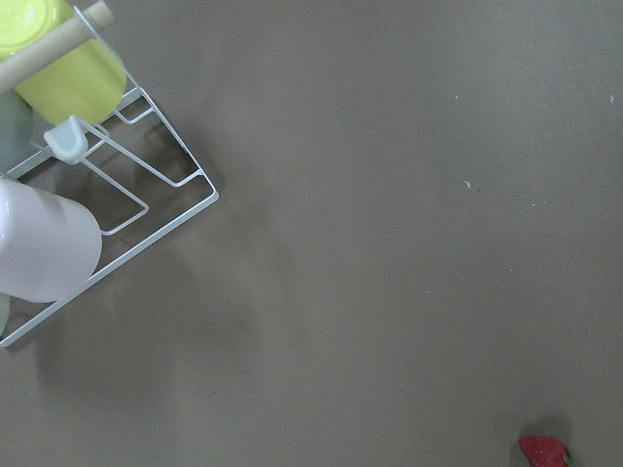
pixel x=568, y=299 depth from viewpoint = 39 centimeters
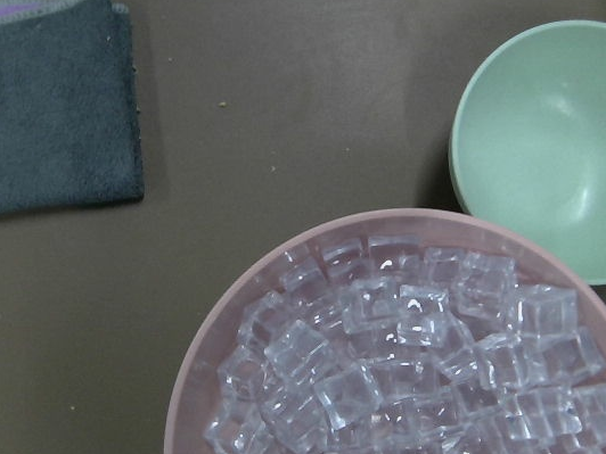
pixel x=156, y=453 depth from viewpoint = 31 centimeters
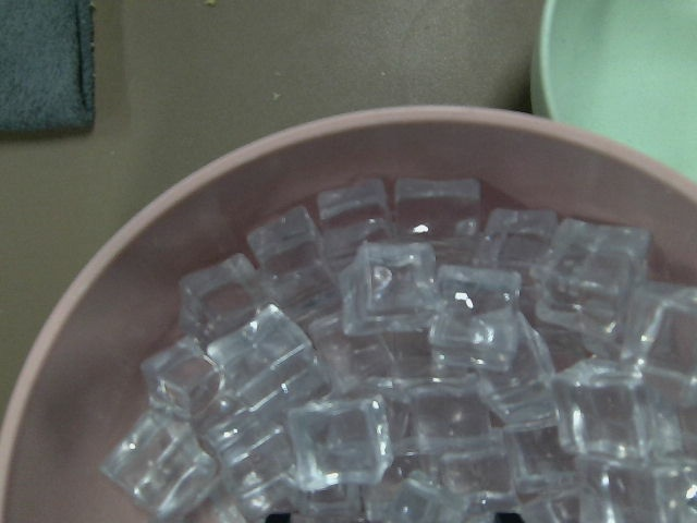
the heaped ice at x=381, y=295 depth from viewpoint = 15 centimeters
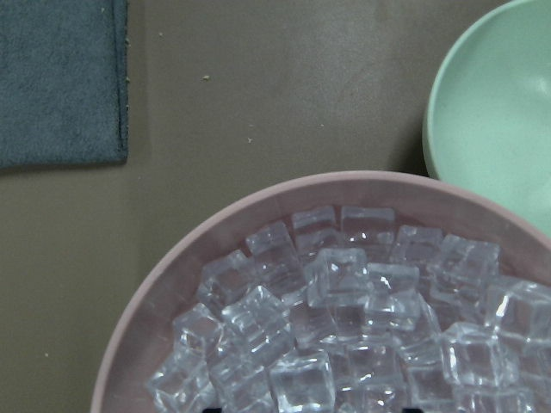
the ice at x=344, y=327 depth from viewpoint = 18 centimeters
